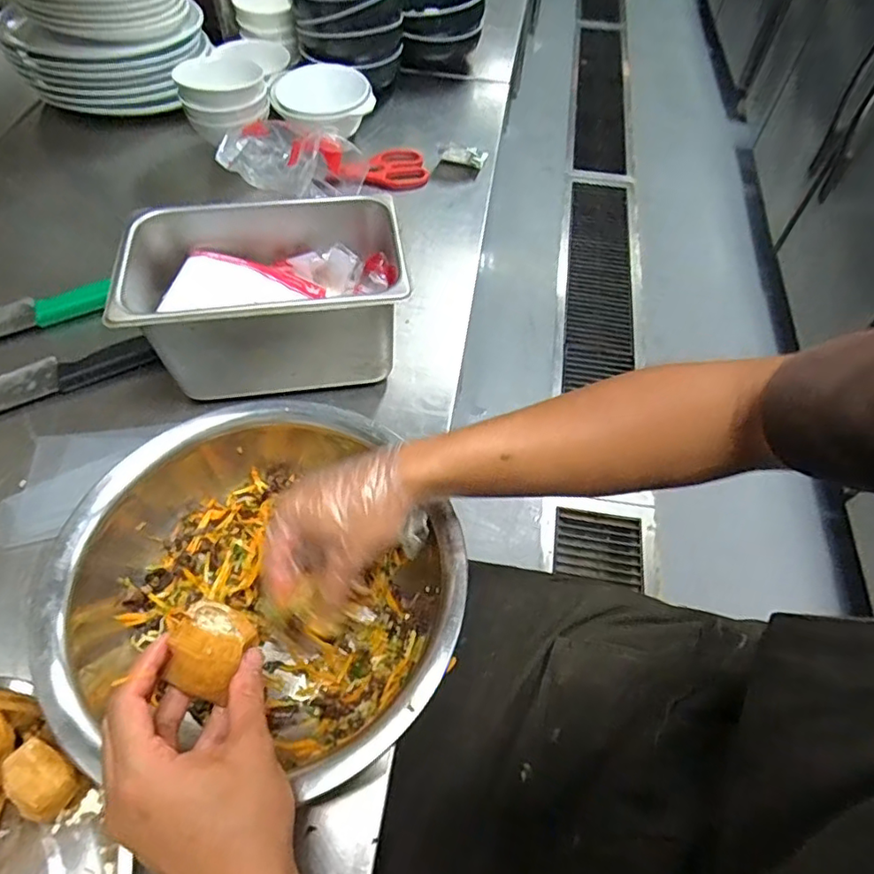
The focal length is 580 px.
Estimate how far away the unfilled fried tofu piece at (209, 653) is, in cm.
34.0
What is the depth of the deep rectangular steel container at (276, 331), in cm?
58.4
